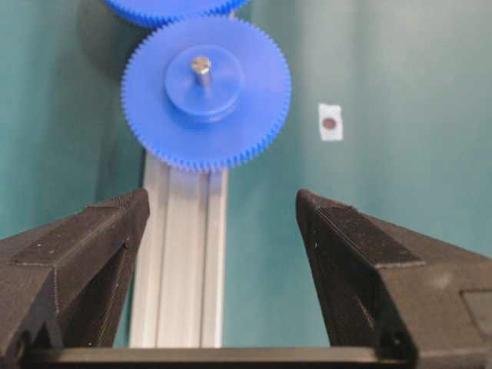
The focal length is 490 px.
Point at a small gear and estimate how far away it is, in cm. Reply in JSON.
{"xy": [205, 86], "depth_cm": 33.8}
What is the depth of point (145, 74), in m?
0.355
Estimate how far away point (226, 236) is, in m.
0.369
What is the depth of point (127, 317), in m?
0.351
